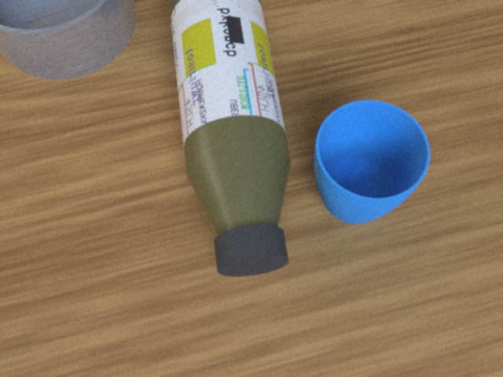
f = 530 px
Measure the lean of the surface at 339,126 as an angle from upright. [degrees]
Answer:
Roughly 5°.
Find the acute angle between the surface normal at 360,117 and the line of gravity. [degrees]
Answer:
Roughly 86°.
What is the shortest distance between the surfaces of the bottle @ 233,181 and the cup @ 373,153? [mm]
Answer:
Roughly 10 millimeters.
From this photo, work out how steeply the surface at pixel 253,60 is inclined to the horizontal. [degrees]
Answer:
Roughly 33°.
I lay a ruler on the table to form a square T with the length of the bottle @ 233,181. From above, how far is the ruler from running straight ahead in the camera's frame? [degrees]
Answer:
Roughly 82°.
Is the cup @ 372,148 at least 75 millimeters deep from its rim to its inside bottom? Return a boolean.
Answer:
False
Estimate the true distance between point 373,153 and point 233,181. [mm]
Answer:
Roughly 76 millimeters.
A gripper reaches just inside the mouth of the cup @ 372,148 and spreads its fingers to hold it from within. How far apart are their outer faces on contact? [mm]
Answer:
Roughly 44 millimeters.
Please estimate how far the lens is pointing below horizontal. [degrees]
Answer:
Roughly 67°.
